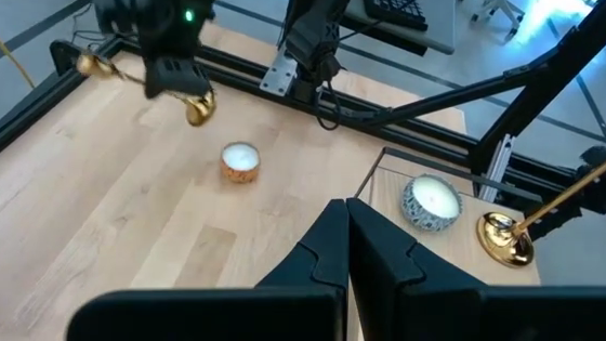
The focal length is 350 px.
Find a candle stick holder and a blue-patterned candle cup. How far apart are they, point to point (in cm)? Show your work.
Candle stick holder: pixel (502, 233), depth ≈ 39.4 cm
Blue-patterned candle cup: pixel (432, 201), depth ≈ 36.9 cm
Offset in the image plane ≈ 9.7 cm
Depth offset = 39.4 - 36.9 = 2.5 cm
Straight-line distance = √(offset in the image plane² + depth offset²) = √(9.7² + 2.5²) = 10.0 cm
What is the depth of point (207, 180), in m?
0.54
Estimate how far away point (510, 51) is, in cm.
308.0
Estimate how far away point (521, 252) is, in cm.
38.7
